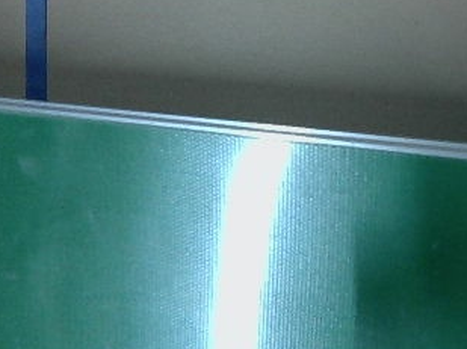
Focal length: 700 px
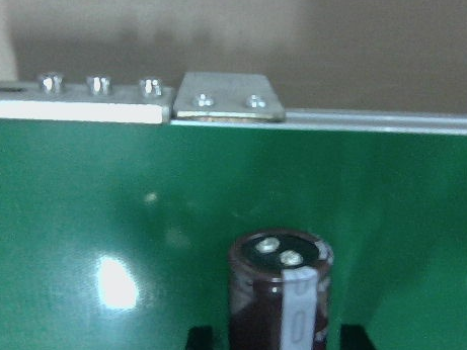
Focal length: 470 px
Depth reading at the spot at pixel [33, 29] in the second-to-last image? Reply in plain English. 28.6 centimetres from the camera.
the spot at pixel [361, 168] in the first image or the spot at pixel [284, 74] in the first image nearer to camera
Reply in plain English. I'd say the spot at pixel [361, 168] in the first image.
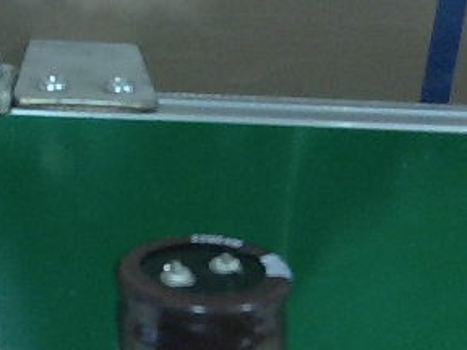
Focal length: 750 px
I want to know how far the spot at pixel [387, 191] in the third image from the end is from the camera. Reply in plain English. Roughly 16.8 centimetres.
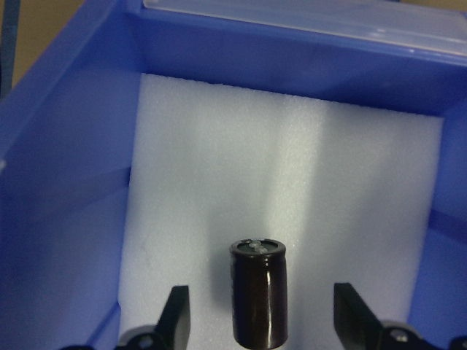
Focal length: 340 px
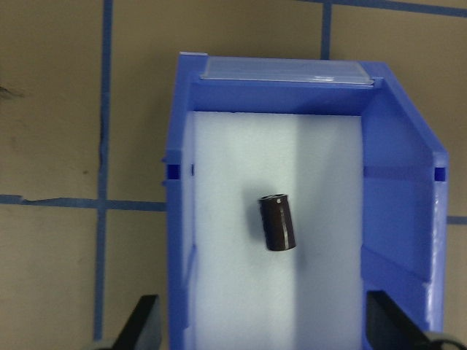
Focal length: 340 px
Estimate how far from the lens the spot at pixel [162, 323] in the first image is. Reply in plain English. Depth: 20.4 centimetres.
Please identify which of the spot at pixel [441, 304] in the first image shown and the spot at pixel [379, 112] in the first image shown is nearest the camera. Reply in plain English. The spot at pixel [441, 304] in the first image shown is nearer.
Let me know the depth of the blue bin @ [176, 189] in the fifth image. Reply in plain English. Its depth is about 24.6 centimetres.
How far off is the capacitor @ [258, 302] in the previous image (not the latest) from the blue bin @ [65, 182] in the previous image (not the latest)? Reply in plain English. I get 11.3 centimetres.
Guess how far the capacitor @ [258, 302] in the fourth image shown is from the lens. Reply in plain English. 18.0 centimetres.
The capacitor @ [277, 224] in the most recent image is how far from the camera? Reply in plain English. Looks like 33.4 centimetres.
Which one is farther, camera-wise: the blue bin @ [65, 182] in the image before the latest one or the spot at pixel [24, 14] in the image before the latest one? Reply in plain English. The spot at pixel [24, 14] in the image before the latest one sits farther back.
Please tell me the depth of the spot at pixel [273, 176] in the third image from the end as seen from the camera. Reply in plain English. I'd say 18.6 centimetres.
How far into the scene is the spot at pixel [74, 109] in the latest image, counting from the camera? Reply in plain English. I'd say 35.0 centimetres.
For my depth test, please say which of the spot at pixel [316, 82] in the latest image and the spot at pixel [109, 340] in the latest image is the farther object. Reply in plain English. It would be the spot at pixel [109, 340] in the latest image.
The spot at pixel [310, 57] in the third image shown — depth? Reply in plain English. The spot at pixel [310, 57] in the third image shown sits about 24.9 centimetres away.
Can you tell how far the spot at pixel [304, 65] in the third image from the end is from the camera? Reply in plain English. Estimated at 24.9 centimetres.
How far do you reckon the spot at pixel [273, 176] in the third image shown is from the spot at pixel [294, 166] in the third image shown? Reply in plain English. Around 0.6 centimetres.
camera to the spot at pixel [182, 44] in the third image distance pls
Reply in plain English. About 23.9 centimetres.
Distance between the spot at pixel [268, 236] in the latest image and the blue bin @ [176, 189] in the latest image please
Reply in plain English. That's roughly 13.1 centimetres.
